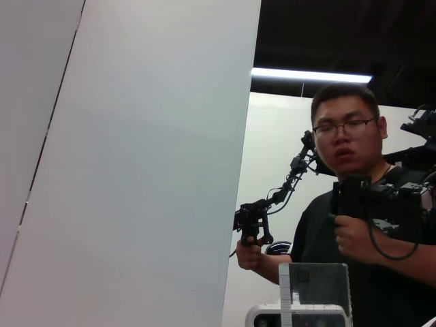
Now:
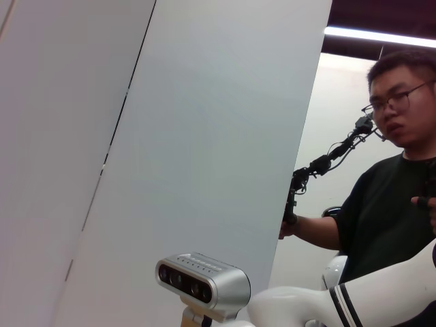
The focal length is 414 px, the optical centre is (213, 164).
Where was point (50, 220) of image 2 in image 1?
out of view
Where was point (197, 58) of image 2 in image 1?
[122, 102]
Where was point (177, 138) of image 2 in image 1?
[105, 190]
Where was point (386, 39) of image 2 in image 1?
[306, 76]
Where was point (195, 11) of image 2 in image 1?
[117, 54]
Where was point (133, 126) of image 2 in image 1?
[53, 180]
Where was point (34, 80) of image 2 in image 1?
out of view
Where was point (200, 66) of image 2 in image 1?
[126, 110]
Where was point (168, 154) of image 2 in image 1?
[96, 209]
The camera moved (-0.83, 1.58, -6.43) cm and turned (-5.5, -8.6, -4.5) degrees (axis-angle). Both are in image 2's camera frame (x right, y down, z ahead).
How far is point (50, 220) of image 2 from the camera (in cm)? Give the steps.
Match in image 1: out of view, so can't triangulate
Depth by eye ≈ 75.1 cm
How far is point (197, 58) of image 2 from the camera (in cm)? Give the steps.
Match in image 1: (122, 102)
Lens distortion: small
Without the rotation = (122, 102) rotated by (5.5, 8.6, 4.5) degrees = (191, 58)
Parallax in x = 191 - 197 = -6 px, too small to triangulate
Depth by eye ≈ 93.7 cm
